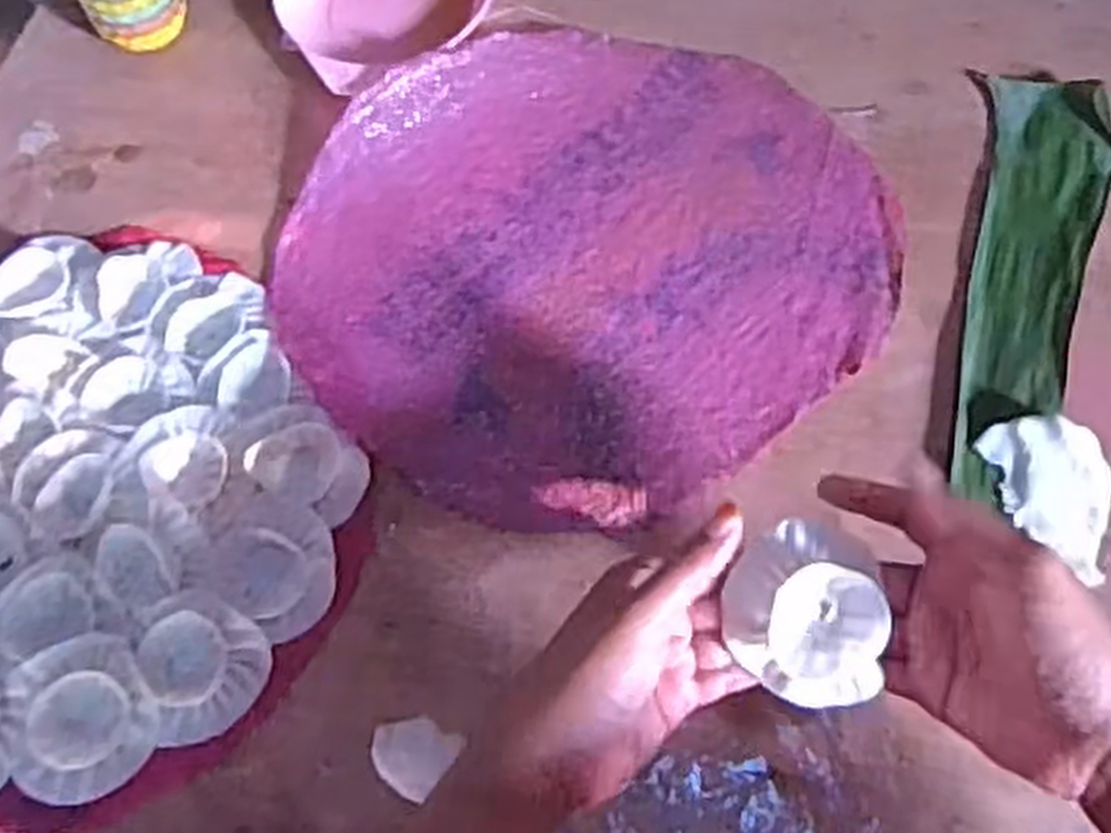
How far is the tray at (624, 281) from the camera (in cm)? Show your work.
Edges: (266, 281), (903, 281)
Real size ≈ 37.8 cm
Apparent size = 903 - 266 = 637 px
Focal length ≈ 1090 px
Distance from the camera = focal length × real size / apparent size = 1090 × 37.8 / 637 = 64.7 cm
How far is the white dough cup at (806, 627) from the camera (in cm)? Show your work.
Edges: (803, 518), (803, 711)
Real size ≈ 8.0 cm
Apparent size = 711 - 518 = 193 px
Distance from the camera = focal length × real size / apparent size = 1090 × 8.0 / 193 = 45.2 cm
